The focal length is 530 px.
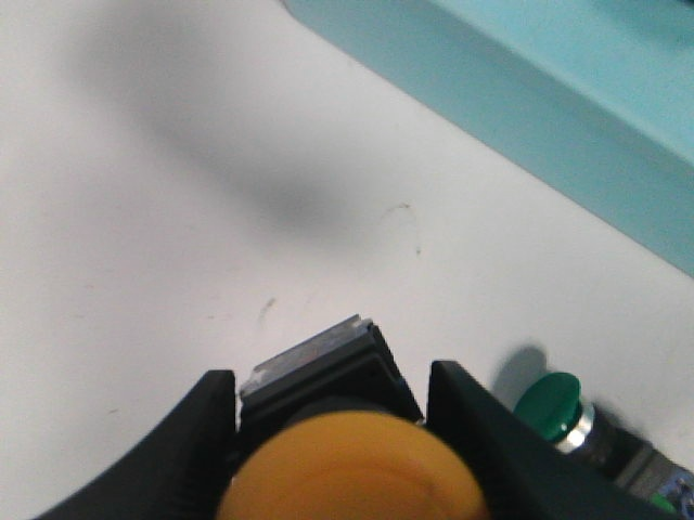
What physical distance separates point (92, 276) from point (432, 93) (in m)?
0.18

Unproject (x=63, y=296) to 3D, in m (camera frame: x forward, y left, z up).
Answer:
(0.257, 0.136, -0.029)

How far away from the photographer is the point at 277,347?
25.3 cm

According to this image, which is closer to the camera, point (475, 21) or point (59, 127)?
point (475, 21)

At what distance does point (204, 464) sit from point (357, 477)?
0.02 meters

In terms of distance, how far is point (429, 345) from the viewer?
0.825ft

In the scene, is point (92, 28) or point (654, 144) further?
point (92, 28)

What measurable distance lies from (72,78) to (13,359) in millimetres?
139

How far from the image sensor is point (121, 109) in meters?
0.27

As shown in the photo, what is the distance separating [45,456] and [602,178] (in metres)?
0.27

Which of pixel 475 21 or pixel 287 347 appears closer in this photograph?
pixel 475 21

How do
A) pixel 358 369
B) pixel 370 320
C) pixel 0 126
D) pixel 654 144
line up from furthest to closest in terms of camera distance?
1. pixel 0 126
2. pixel 370 320
3. pixel 654 144
4. pixel 358 369

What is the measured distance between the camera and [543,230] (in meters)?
0.25

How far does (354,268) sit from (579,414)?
11.3 centimetres

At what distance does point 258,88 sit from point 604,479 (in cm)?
23.7

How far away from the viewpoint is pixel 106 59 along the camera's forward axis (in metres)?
0.27

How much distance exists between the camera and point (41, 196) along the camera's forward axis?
0.859 feet

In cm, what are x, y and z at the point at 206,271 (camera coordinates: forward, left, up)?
(25.7, 6.8, -1.7)

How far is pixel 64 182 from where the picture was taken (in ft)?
0.86

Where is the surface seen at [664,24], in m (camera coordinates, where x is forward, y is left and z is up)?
(0.257, -0.152, 0.102)

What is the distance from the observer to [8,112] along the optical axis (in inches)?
10.46

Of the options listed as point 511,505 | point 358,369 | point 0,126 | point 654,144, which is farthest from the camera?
point 0,126

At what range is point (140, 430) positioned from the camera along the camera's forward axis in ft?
0.82
